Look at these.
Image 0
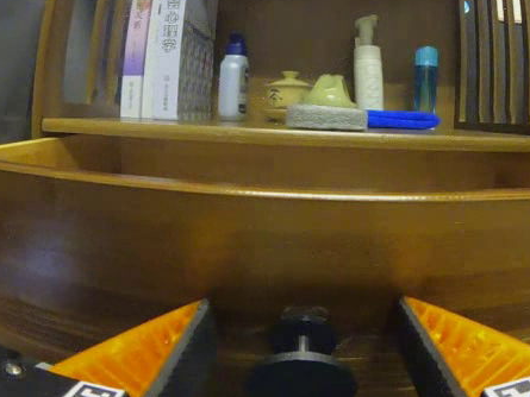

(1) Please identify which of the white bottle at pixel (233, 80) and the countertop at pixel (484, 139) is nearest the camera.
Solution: countertop
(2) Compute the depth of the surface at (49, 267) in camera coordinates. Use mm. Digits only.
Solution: 157
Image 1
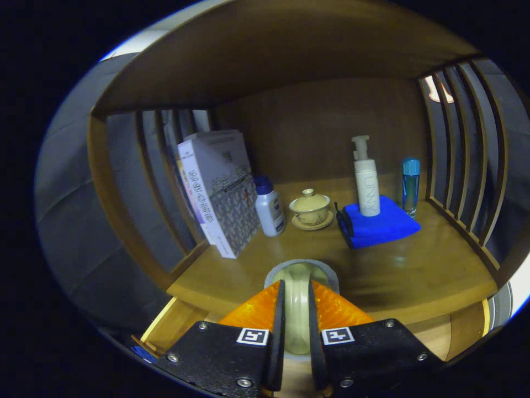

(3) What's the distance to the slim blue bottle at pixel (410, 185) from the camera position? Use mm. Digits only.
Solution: 254
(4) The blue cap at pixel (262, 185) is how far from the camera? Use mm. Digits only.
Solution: 331
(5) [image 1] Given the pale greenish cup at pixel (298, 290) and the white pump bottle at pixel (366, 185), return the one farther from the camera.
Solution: white pump bottle
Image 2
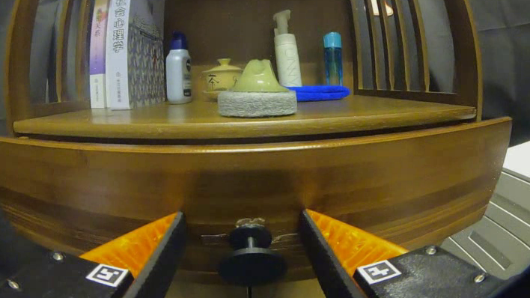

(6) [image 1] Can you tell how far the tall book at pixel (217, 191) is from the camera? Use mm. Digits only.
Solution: 297
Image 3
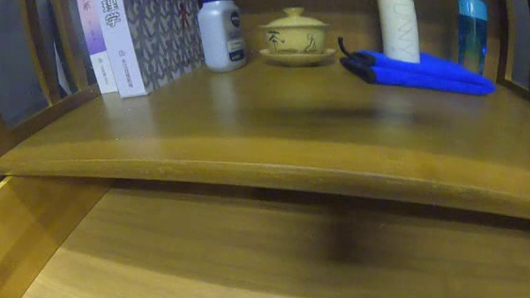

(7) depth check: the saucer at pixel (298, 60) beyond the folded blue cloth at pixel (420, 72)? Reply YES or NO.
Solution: YES.
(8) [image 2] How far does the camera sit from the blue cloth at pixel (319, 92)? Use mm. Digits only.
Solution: 366
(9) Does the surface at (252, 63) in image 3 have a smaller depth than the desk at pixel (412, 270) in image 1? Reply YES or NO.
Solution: NO.
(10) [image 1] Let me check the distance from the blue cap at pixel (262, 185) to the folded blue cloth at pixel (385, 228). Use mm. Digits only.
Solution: 236
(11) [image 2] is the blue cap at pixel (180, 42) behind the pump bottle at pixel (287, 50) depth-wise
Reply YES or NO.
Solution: NO.
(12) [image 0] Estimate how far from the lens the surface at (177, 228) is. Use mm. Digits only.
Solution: 144
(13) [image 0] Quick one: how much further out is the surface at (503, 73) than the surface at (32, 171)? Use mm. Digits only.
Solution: 291
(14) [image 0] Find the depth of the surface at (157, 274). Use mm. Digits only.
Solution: 151
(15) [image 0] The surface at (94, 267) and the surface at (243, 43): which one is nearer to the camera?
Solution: surface at (94, 267)
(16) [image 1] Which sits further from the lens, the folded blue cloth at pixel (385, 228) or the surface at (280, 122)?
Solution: surface at (280, 122)
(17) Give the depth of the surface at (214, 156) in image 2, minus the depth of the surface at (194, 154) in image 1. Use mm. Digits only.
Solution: -104
